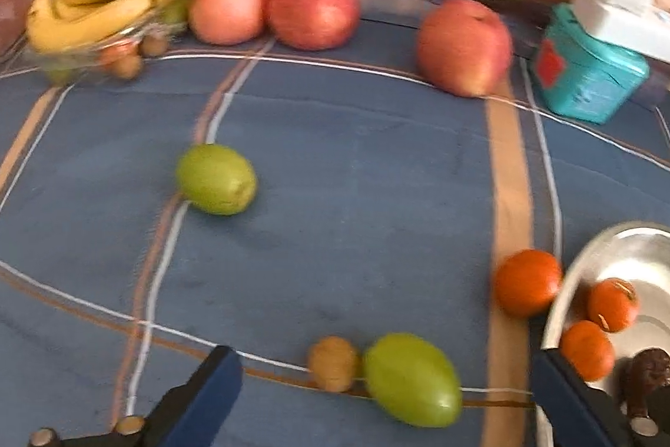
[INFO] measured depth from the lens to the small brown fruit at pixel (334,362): 15.5 cm
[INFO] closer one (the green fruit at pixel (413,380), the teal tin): The green fruit
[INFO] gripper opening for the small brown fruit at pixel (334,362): 2.4 cm
